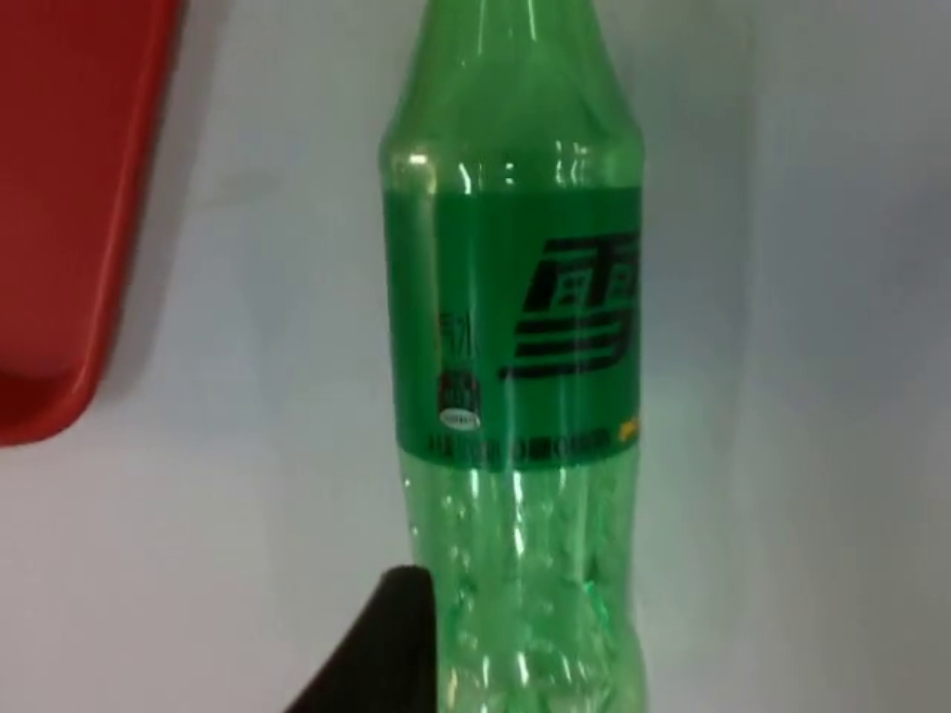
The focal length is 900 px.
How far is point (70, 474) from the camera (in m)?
0.285
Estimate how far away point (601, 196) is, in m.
0.197
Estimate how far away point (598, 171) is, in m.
0.197
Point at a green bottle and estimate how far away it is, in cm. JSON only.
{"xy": [513, 149], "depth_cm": 19.3}
